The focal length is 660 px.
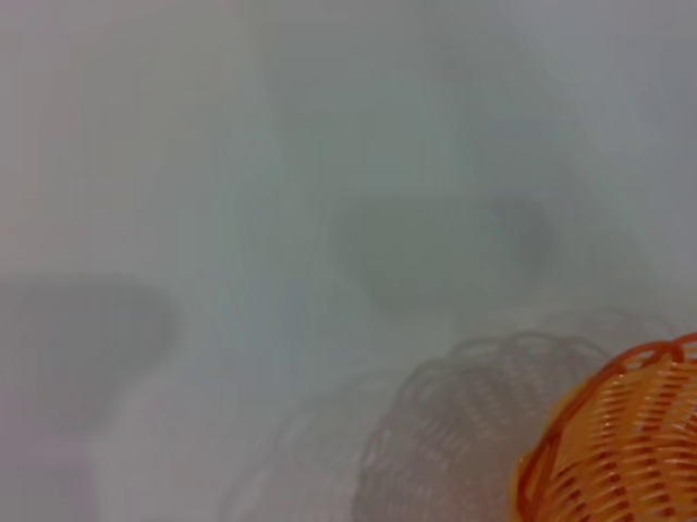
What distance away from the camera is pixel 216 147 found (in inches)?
9.98

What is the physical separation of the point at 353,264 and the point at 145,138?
91mm

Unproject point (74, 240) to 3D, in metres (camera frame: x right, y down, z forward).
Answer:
(-0.087, -0.008, 0.218)

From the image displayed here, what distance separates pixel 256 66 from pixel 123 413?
14.9 cm

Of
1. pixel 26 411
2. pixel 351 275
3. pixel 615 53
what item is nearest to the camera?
pixel 26 411

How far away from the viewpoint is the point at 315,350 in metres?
0.24

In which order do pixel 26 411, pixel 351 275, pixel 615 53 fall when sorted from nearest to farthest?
pixel 26 411 < pixel 351 275 < pixel 615 53

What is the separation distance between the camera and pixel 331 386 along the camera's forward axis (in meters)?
0.24

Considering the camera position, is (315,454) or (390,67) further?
(390,67)

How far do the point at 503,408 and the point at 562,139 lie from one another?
0.498 feet

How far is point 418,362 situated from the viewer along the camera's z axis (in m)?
0.26

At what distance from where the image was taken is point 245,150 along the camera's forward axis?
0.26 m

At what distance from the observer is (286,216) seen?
0.839 ft

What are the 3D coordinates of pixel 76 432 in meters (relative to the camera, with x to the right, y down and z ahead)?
(-0.078, 0.050, 0.198)

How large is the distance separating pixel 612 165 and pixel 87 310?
27.2 centimetres

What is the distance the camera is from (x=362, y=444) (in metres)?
0.23

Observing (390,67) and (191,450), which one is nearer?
(191,450)

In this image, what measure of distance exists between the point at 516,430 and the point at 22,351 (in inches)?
7.12

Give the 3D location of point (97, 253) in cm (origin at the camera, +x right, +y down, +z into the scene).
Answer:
(-8.0, -0.3, 22.0)

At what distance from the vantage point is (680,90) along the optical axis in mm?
405

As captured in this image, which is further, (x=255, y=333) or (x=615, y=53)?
(x=615, y=53)

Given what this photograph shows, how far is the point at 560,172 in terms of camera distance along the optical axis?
33.3cm
